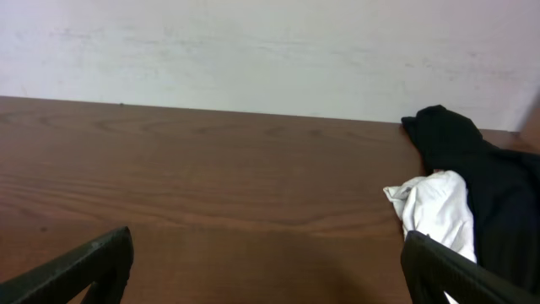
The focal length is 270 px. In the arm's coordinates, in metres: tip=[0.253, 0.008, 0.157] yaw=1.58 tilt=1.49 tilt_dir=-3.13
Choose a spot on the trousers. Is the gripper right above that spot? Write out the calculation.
Trousers: at (485, 178)
Going straight down, the gripper lands: below the image
Error right in the image ≈ 0.281 m
Error up in the image ≈ 0.225 m
Image right, in the arm's axes = (cos(yaw), sin(yaw)) = (cos(1.58), sin(1.58)) = (-0.009, 1.000)
Image up, in the arm's axes = (-sin(yaw), cos(yaw)) = (-1.000, -0.009)
Move = error right × image right + error up × image up = 0.281 × (-0.009, 1.000) + 0.225 × (-1.000, -0.009) = (-0.228, 0.279) m
New position = tip + move = (0.253, 0.008) + (-0.228, 0.279) = (0.025, 0.287) m
Distance to move = √((-0.228)² + 0.279²) = 0.360 m
Lined up (within 0.02 m)? 0.360 ≥ 0.02, so no
